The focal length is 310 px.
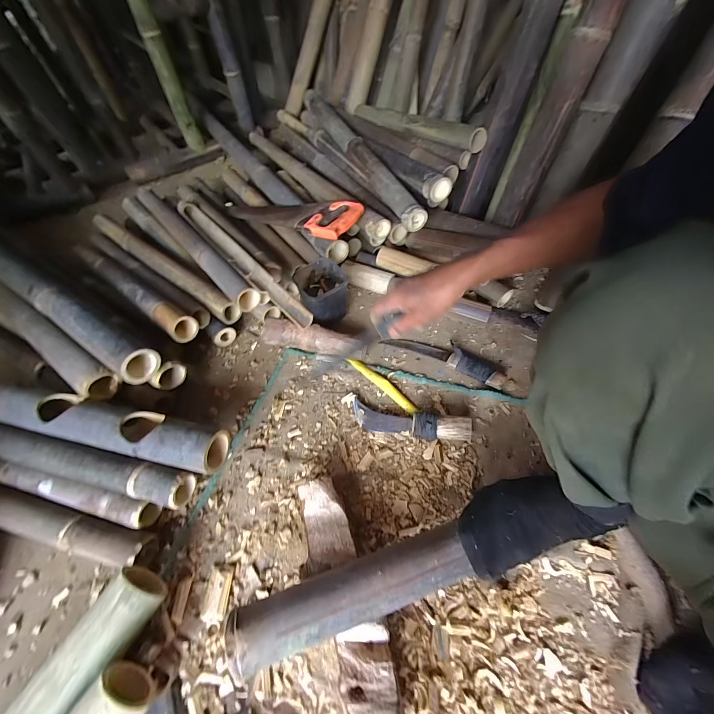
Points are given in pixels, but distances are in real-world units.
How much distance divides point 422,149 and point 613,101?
0.40 m

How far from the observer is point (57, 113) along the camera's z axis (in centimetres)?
123.2

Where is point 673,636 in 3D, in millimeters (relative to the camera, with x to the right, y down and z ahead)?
(432, 382, 426)

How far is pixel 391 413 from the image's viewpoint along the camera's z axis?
0.66 m

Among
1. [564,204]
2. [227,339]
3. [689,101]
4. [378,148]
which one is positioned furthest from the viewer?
[378,148]

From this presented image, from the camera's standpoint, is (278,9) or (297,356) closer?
(297,356)

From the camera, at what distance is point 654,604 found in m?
0.45

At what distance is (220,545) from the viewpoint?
0.53 meters

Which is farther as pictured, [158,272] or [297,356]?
[158,272]

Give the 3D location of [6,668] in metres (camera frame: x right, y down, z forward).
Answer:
(-0.512, 0.456, 0.456)

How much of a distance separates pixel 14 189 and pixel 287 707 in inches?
78.78

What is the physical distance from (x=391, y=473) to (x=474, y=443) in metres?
0.17

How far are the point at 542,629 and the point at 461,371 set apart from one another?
1.434ft

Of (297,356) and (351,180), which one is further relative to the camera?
(351,180)

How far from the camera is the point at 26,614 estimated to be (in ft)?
1.62

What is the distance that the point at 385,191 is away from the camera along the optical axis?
72.4 cm

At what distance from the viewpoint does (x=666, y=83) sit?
2.283 ft

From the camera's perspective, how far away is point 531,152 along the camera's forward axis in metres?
0.67

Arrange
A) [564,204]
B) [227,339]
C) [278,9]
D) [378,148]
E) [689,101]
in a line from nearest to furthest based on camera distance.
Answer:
[564,204], [689,101], [227,339], [378,148], [278,9]

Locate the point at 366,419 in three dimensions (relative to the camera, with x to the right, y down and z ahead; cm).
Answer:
(2.1, 13.0, 64.8)

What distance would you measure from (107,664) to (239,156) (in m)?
1.28

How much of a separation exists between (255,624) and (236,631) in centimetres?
2.4

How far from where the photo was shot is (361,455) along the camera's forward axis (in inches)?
24.07
